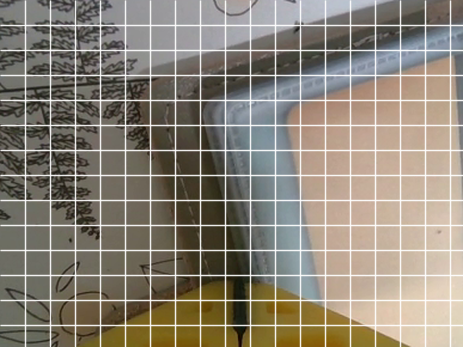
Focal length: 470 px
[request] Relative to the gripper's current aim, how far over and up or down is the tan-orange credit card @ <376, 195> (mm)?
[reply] Right 28 mm, up 20 mm
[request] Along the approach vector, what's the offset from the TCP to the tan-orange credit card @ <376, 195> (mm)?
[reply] 10 mm
